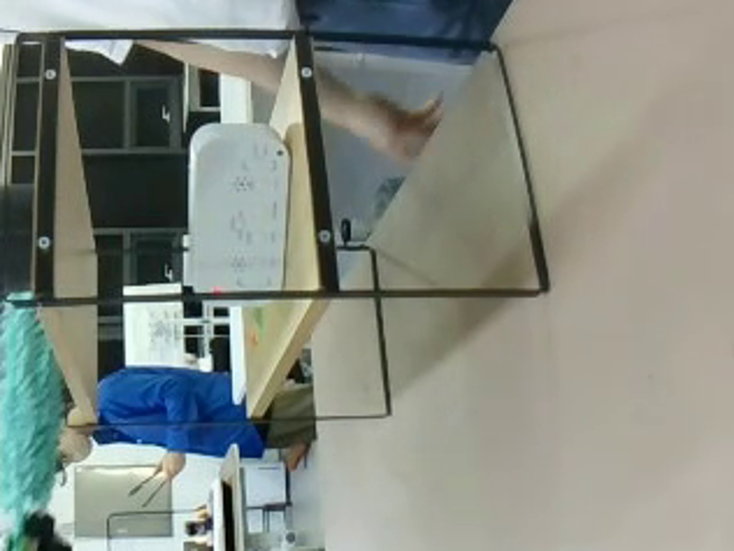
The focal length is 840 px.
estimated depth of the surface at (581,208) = 20.6 inches.
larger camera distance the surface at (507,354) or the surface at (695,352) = The surface at (507,354).
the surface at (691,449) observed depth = 15.9 inches.
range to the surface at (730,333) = 14.9 inches.
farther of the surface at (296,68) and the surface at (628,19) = The surface at (296,68).
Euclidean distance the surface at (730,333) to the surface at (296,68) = 13.7 inches.
